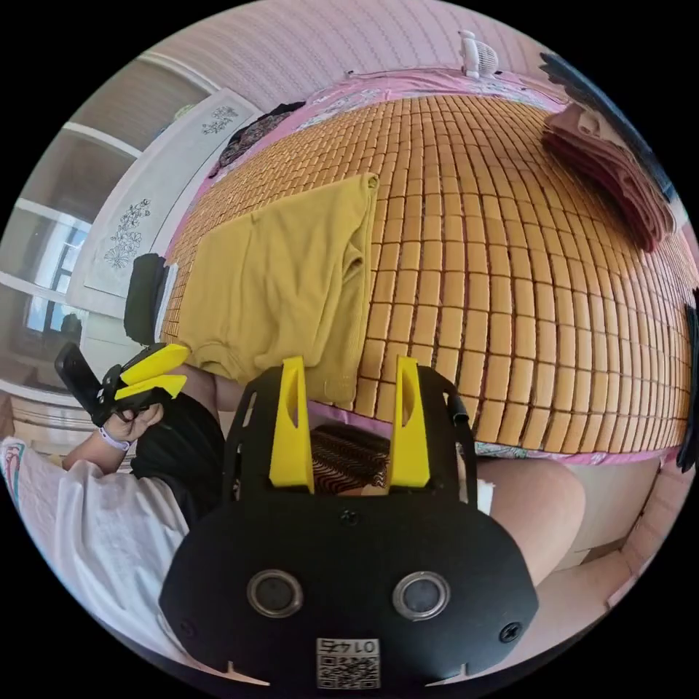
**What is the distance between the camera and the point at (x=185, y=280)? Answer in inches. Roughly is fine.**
20 inches

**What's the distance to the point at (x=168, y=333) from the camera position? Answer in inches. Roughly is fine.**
20 inches

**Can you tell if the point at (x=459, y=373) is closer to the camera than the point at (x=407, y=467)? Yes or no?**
No

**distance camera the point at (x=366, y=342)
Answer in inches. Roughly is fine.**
9 inches

